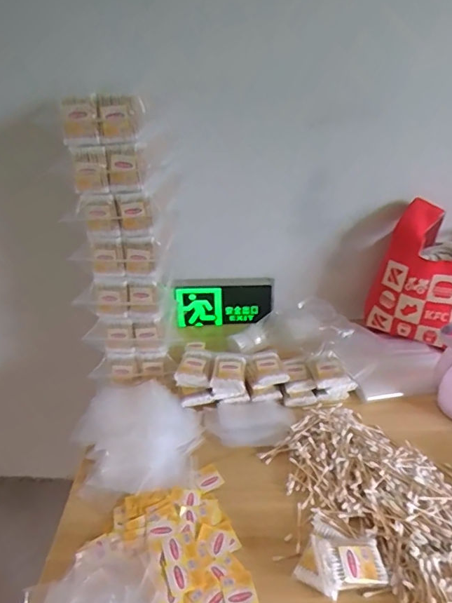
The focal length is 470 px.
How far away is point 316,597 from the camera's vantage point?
548mm

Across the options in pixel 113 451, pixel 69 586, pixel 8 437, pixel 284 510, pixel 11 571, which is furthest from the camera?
pixel 8 437

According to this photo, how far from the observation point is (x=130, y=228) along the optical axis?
74.4cm

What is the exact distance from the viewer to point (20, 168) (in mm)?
749

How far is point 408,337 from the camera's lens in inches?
35.89

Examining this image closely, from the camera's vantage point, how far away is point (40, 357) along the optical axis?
1078 mm

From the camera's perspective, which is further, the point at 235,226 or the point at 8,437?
the point at 8,437

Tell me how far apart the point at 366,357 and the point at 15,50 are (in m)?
0.674

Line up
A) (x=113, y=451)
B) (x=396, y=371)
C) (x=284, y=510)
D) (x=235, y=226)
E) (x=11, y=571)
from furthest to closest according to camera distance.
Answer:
(x=11, y=571), (x=235, y=226), (x=396, y=371), (x=113, y=451), (x=284, y=510)

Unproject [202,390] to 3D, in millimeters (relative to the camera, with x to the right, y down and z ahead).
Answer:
(-39, 151, 802)

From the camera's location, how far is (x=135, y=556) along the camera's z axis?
0.587m

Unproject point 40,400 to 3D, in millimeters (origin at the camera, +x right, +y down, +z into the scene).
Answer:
(-453, 242, 1148)

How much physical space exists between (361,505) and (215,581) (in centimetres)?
21.0

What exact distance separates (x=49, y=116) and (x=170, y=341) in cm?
40.6

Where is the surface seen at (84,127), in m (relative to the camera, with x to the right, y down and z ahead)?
(-0.198, -0.242, 0.657)

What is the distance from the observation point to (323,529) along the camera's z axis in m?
0.595

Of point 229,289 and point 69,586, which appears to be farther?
point 229,289

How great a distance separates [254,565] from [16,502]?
907 millimetres

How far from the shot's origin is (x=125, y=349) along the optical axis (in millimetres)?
835

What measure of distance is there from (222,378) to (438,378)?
362 mm

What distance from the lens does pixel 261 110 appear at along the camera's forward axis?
909 millimetres

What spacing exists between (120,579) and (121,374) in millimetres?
367
